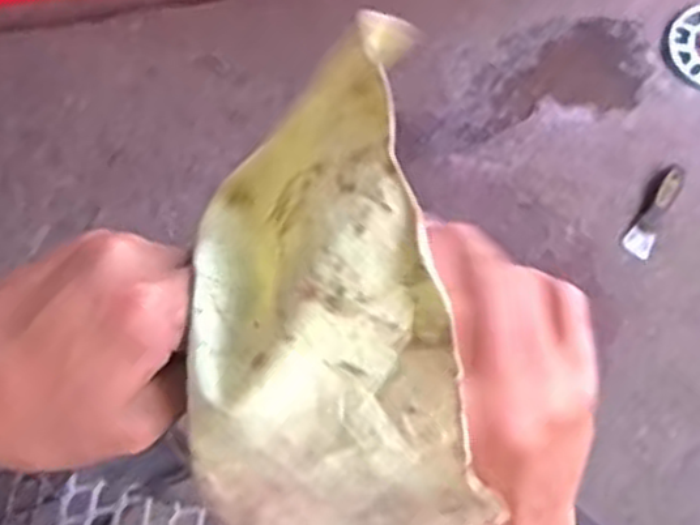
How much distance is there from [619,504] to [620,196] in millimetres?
467

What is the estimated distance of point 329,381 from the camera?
284mm

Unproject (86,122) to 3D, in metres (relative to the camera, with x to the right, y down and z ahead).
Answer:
(-0.436, -0.232, 1.564)

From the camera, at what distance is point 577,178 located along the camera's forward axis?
62.60 inches

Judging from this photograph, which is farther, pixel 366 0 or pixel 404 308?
pixel 366 0

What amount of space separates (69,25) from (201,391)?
1.48m

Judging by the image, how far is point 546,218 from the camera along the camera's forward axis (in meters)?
1.56

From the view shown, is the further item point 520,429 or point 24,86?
point 24,86

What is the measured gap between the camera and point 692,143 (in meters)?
1.63

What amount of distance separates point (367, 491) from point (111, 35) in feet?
4.59

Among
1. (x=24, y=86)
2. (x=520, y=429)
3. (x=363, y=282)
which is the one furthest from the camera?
(x=24, y=86)

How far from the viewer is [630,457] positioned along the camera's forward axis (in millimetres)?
1529

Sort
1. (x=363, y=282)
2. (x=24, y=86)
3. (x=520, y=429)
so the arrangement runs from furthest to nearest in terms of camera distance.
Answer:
(x=24, y=86), (x=520, y=429), (x=363, y=282)

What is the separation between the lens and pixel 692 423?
1529mm

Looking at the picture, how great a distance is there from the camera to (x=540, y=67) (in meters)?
1.65

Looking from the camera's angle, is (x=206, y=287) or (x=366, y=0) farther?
(x=366, y=0)

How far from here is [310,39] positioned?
5.277 ft

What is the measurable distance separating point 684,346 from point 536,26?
0.57 metres

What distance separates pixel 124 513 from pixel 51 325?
2.088 feet

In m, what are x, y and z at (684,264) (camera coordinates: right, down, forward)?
(0.518, 0.000, 1.586)

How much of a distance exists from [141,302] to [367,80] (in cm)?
9.2

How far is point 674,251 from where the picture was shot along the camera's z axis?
158.8 cm

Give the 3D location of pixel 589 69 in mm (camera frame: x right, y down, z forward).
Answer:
(399, -325, 1660)
